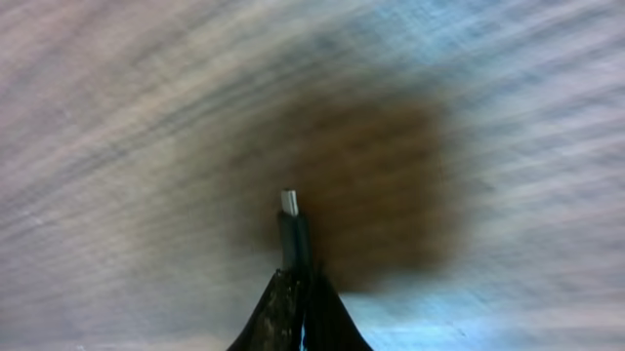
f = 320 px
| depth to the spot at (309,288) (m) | 0.089 |
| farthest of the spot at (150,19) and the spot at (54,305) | spot at (54,305) |
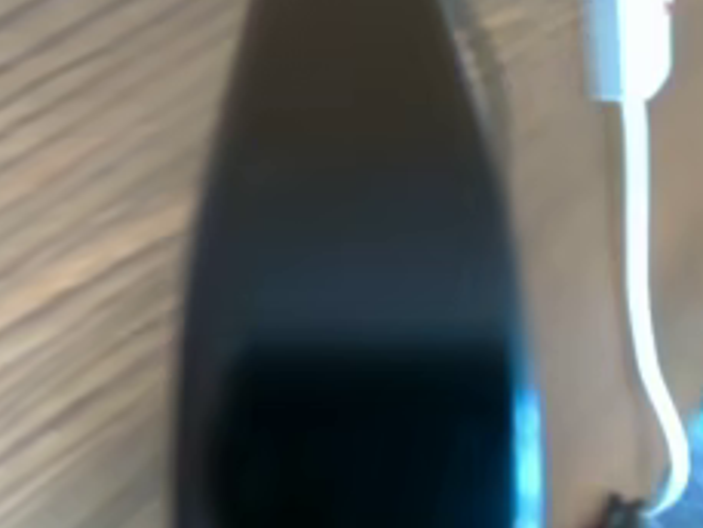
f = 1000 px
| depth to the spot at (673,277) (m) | 0.742 |
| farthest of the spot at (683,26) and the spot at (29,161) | spot at (683,26) |
